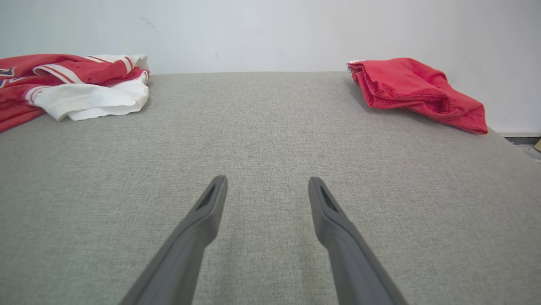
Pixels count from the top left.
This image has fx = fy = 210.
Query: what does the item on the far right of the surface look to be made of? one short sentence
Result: It looks like soft fabric.
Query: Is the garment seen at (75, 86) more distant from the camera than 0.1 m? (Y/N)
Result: Y.
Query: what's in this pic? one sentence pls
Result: A two-fingered gripper points out over a grey surface, with a red and white striped bundle of fabric at the far left, a folded red one at the far right and a pale wall behind.
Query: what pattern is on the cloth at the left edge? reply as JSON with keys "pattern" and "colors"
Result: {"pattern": "stripes", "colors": ["red", "white"]}
